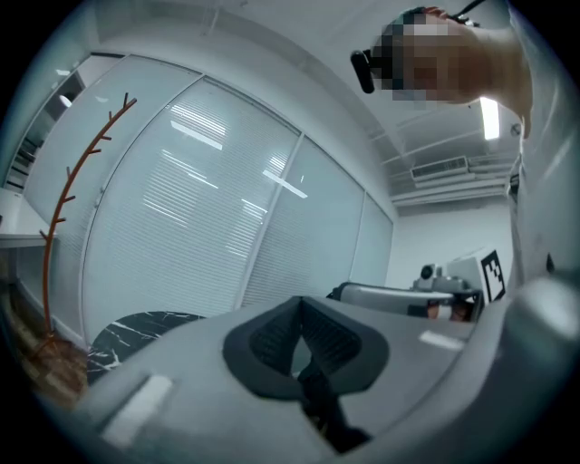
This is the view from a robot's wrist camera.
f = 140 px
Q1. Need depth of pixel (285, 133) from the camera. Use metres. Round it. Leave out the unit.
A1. 1.3

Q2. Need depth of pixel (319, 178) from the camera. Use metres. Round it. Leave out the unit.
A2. 1.5

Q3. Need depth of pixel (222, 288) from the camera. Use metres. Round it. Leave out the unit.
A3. 0.9

